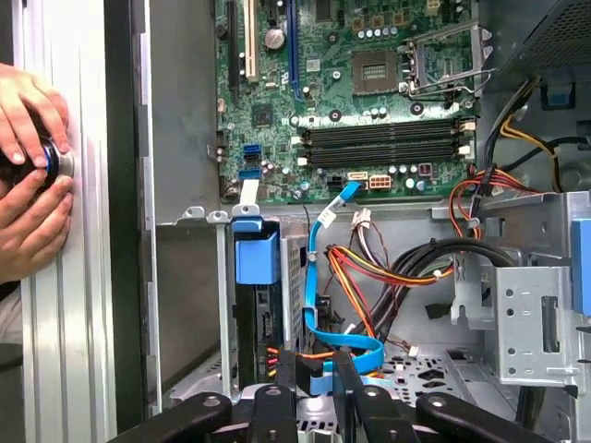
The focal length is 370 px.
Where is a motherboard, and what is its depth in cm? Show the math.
Location: (339, 91)
Edge pixels: (217, 101), (476, 101)
Size in the image = 476 − 217 = 259 px
Real size ≈ 24.5 cm
Depth = focal length × real size ÷ size in the image = 370 × 24.5 ÷ 259 = 35.0 cm
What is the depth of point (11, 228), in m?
0.385
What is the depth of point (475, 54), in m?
0.302
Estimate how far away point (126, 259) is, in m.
0.218
